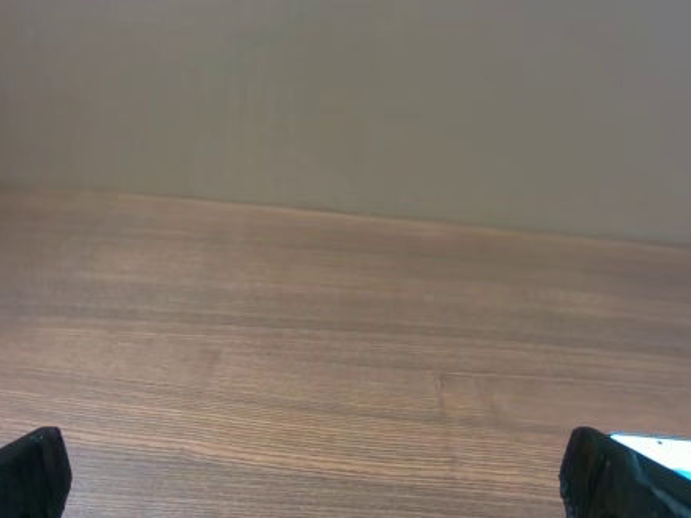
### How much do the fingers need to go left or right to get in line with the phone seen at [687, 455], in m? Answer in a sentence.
The left-right offset of the phone seen at [687, 455] with respect to the end effector is 0.232 metres to the right.

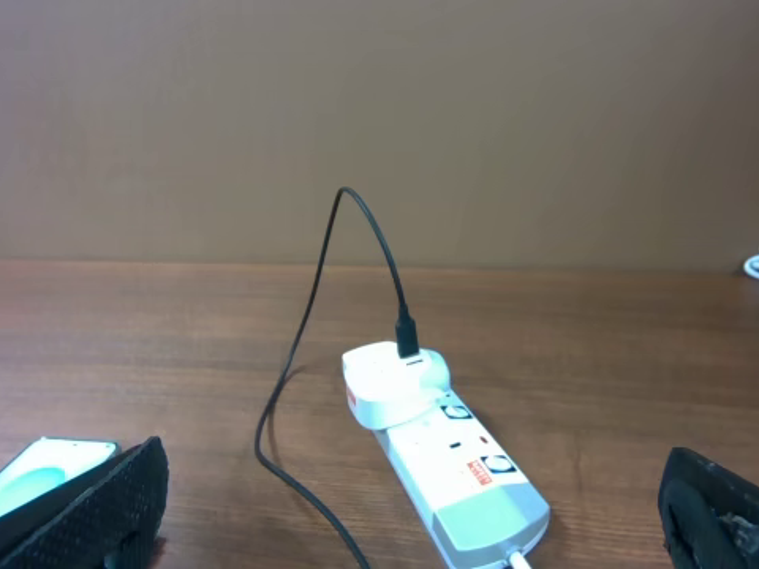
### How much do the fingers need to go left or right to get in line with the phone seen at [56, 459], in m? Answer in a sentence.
The left-right offset of the phone seen at [56, 459] with respect to the end effector is 0.246 metres to the left.

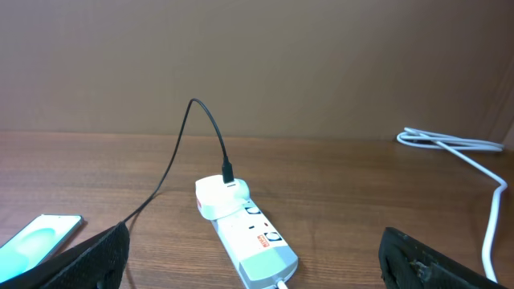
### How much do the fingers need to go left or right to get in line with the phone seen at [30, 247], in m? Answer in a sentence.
The left-right offset of the phone seen at [30, 247] with respect to the end effector is 0.277 metres to the left.

